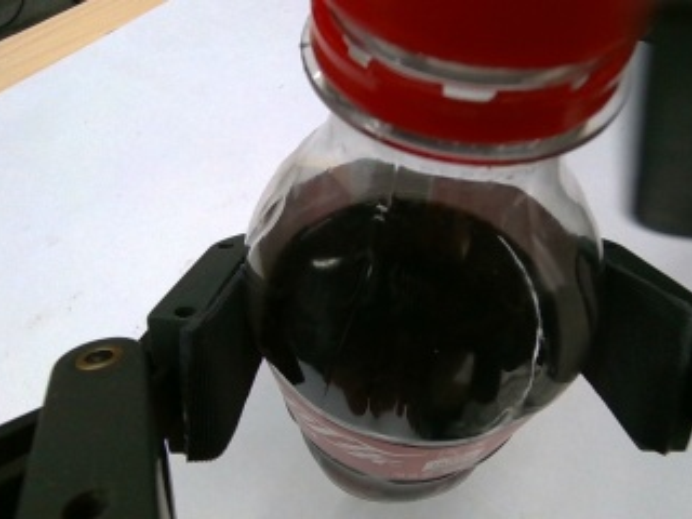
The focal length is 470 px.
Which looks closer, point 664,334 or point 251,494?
point 664,334

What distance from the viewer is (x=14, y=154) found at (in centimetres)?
31.7

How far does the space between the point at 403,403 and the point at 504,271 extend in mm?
26

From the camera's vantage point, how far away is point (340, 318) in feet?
0.244

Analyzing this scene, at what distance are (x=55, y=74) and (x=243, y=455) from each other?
0.320 m

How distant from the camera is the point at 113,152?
0.317 m

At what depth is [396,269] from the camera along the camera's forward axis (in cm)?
7.0

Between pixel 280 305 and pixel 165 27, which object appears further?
pixel 165 27

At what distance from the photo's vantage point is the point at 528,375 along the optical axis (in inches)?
2.88

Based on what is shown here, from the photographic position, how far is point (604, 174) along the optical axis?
30.3cm

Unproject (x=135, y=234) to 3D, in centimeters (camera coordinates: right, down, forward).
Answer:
(-12.2, -1.4, 28.1)

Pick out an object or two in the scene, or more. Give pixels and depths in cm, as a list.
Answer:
- small cola bottle (407,314): 7.1 cm

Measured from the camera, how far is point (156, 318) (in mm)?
76

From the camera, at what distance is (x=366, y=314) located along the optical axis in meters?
0.073

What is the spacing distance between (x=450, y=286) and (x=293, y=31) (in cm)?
38.4

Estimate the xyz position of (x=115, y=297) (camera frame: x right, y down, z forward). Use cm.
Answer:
(-12.2, 2.0, 25.8)

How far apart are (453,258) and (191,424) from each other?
1.92 inches

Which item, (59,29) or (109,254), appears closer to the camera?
(109,254)
